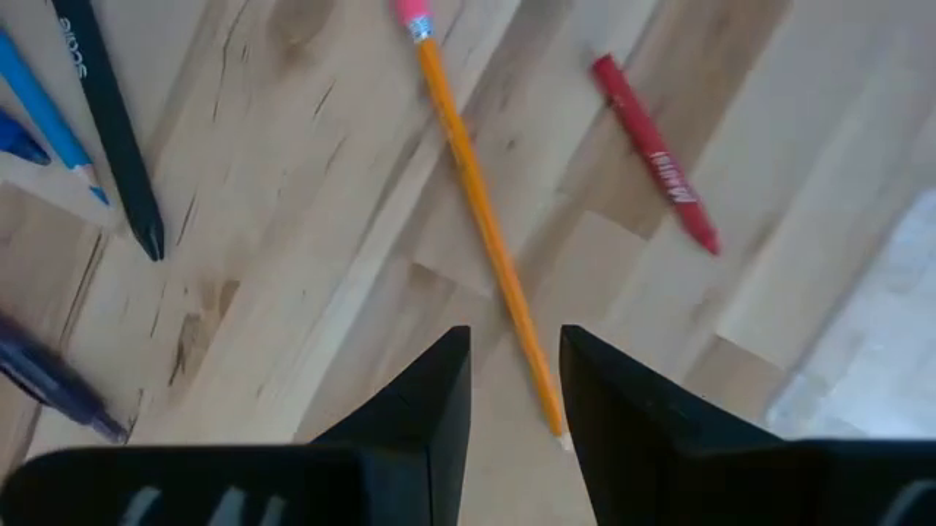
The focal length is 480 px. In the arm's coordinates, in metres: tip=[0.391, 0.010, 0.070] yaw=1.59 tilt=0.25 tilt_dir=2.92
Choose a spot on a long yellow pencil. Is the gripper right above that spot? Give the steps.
Long yellow pencil: pixel (486, 221)
Going straight down, the gripper lands at: (493, 287)
Offset right in the image ≈ -0.003 m
Offset up in the image ≈ 0.027 m
Image right, in the arm's axes = (cos(yaw), sin(yaw)) = (cos(1.59), sin(1.59)) = (-0.019, 1.000)
Image up, in the arm's axes = (-sin(yaw), cos(yaw)) = (-1.000, -0.019)
Move = offset right · image right + offset up · image up = -0.003 · (-0.019, 1.000) + 0.027 · (-1.000, -0.019) = (-0.027, -0.004) m
Goal = tip + move = (0.391, 0.010) + (-0.027, -0.004) = (0.364, 0.006) m
Length of the move = √((-0.027)² + (-0.004)²) = 0.027 m
Lined up (within 0.02 m)? 0.027 ≥ 0.02, so no
